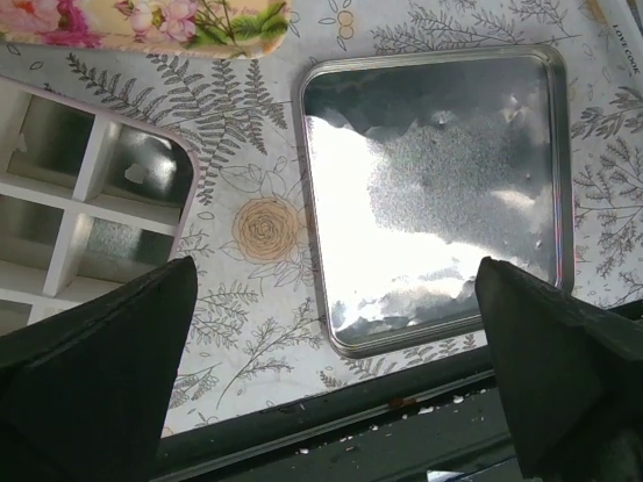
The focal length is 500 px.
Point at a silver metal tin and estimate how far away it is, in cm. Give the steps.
Pixel: (435, 128)
Edges: (427, 53), (457, 333)
Size in the image = √((457 - 427)² + (333 - 53)²) = 282 px
Real size ≈ 18.9 cm
Distance = focal length × real size / size in the image = 500 × 18.9 / 282 = 33.5 cm
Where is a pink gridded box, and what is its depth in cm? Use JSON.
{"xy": [21, 194], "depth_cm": 21.6}
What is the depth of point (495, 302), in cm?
13.5
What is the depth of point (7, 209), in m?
0.260
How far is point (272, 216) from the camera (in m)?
0.303
